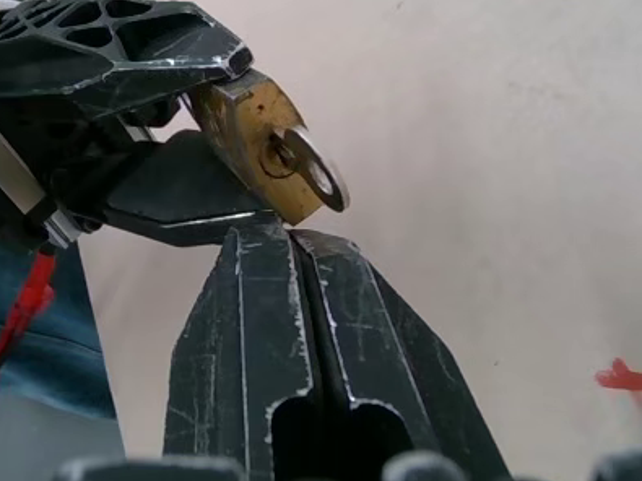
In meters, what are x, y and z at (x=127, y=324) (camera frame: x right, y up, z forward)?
(-0.097, -0.042, 0.318)

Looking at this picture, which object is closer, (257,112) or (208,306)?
(208,306)

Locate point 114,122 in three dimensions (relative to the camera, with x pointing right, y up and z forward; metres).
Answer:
(-0.048, 0.027, 0.145)

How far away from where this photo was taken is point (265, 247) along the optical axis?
0.084m

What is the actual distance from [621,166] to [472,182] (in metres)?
0.045

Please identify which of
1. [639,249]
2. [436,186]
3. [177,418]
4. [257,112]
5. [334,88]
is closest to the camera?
[177,418]

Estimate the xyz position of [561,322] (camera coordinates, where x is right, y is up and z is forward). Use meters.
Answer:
(0.065, -0.022, 0.186)

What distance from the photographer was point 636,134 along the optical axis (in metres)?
0.190

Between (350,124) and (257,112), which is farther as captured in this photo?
(350,124)

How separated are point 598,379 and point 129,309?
0.733ft

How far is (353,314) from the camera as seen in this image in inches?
2.78

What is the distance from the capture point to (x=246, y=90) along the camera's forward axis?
97 millimetres

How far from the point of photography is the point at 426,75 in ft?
0.835

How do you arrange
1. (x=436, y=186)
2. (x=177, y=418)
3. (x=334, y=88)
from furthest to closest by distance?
(x=334, y=88) > (x=436, y=186) > (x=177, y=418)

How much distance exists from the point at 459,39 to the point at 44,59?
0.178 meters

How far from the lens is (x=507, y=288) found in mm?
199

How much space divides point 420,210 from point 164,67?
0.144 meters

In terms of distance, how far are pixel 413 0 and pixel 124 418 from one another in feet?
0.737

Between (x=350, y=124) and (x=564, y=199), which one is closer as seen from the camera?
(x=564, y=199)

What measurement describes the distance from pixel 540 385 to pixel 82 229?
0.126 m

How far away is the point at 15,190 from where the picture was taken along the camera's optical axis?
13.1 centimetres

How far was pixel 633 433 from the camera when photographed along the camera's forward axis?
0.540 feet

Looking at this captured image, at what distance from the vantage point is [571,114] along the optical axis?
0.676 ft
